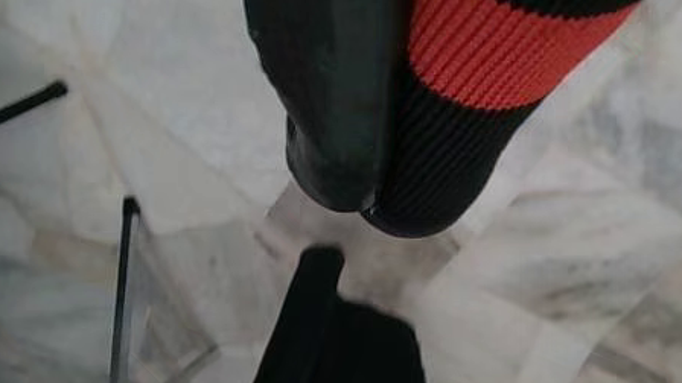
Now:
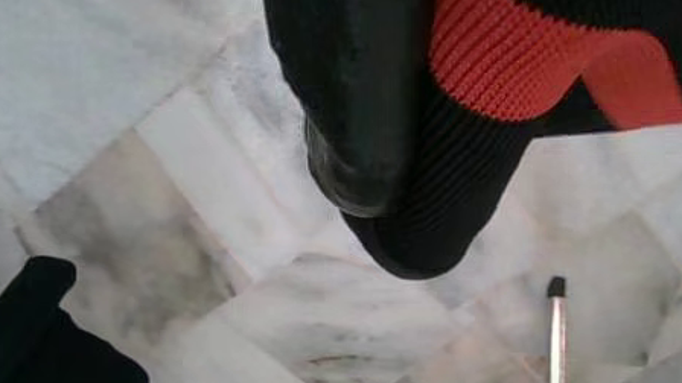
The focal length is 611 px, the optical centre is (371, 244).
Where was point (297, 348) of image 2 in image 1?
[530, 287]
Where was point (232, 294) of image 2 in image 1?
[457, 249]
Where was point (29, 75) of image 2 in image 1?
[237, 97]
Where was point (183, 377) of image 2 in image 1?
[426, 334]
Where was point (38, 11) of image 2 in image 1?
[231, 37]
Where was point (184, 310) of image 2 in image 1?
[416, 274]
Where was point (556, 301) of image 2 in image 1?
out of view
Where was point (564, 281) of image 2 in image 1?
out of view
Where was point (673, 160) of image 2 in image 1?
out of view
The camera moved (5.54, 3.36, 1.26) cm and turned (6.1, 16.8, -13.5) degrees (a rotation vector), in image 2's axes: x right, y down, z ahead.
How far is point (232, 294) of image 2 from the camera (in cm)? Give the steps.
In image 1: (457, 249)
Lens distortion: small
With the camera's turn undone = (457, 249) rotated by (-6.1, -16.8, 13.5) degrees = (267, 313)
Parallax in x = 267 - 232 = 35 px
Pixels from centre = 267 - 371 = -104 px
Depth = (focal length × move right - pixels from centre × move ahead) / parallax = (611 × 5.54 - (-104) × 1.26) / 35 = (3384.94 - (-131.04)) / 35 = 3515.98 / 35 = 100.5 cm
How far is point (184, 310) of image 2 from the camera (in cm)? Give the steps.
In image 1: (416, 274)
Lens distortion: small
With the camera's turn undone = (416, 274) rotated by (-6.1, -16.8, 13.5) degrees = (219, 330)
Parallax in x = 219 - 184 = 35 px
Pixels from centre = 219 - 371 = -152 px
Depth = (focal length × move right - pixels from centre × move ahead) / parallax = (611 × 5.54 - (-152) × 1.26) / 35 = (3384.94 - (-191.52)) / 35 = 3576.46 / 35 = 102.2 cm
